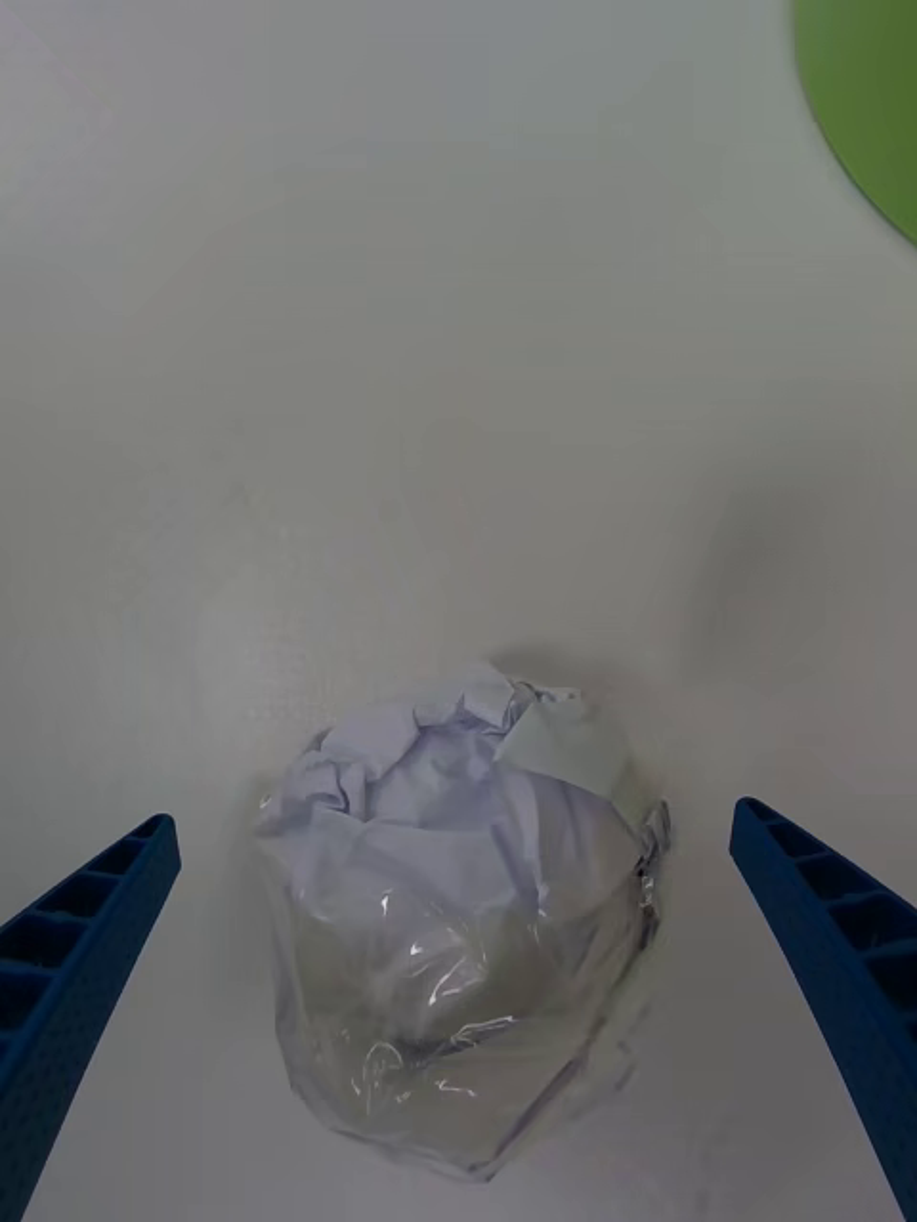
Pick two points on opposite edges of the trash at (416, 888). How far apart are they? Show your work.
Real span ≈ 6.1 cm
Opposite edges: (265, 805), (611, 996)
Span in the image = √((611 - 265)² + (996 - 805)²) = 395 px
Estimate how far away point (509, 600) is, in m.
0.171
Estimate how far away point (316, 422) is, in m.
0.174
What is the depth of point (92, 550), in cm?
17.3
